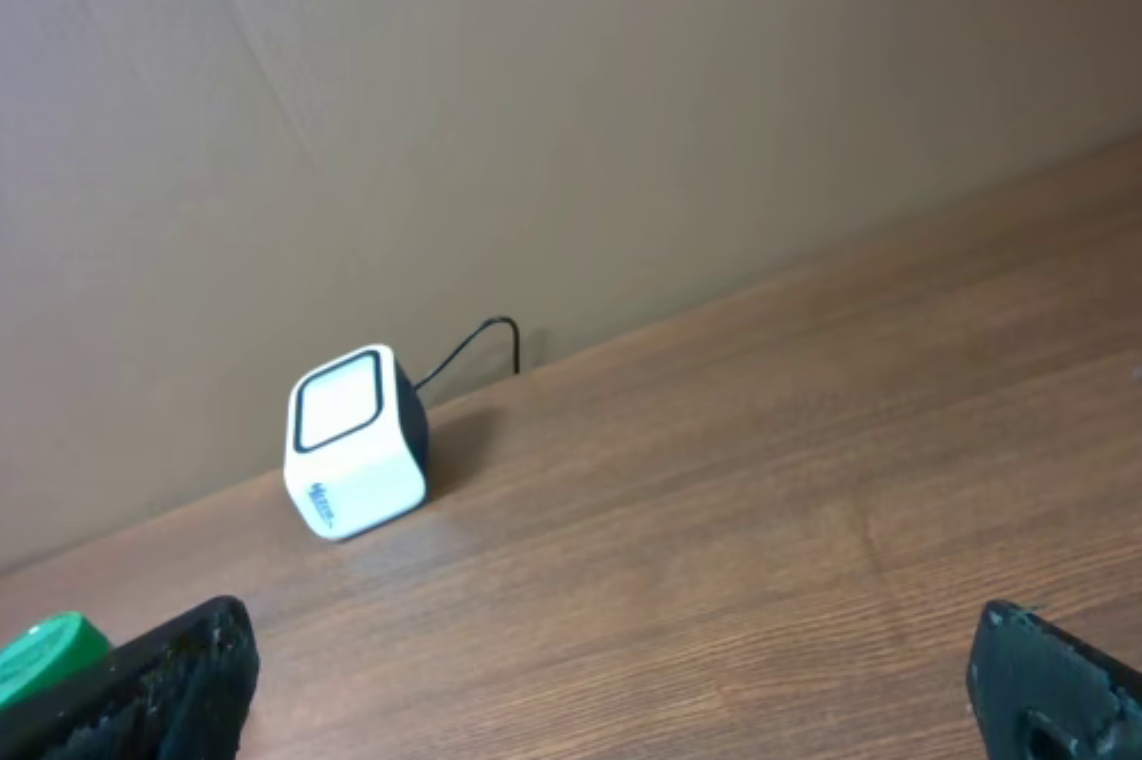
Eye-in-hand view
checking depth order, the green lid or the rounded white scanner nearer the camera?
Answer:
The nearer one is the green lid.
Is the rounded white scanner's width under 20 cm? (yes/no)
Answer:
yes
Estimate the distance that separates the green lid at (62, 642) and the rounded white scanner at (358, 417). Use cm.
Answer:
That's roughly 20.6 cm.
